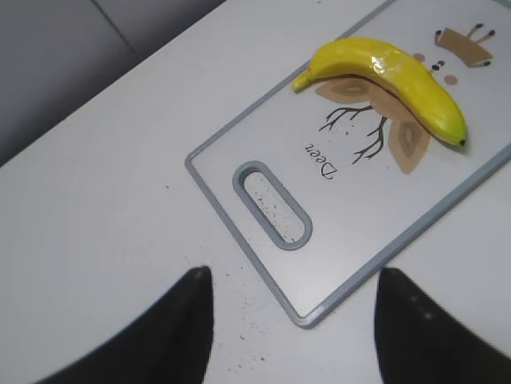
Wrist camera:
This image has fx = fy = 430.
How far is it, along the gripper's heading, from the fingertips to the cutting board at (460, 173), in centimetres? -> 25.0 cm.
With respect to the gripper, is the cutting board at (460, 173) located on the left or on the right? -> Right.
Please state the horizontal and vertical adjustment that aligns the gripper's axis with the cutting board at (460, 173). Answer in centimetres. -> 14.4 cm right, 4.8 cm down.
